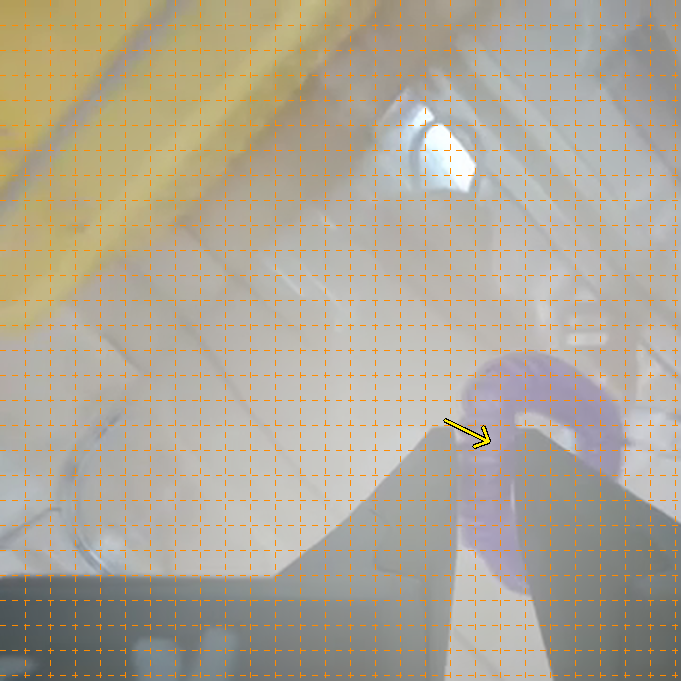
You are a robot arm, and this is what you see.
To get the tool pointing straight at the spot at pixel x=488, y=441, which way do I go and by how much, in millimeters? Move the gripper 0 mm right and 2 mm up.
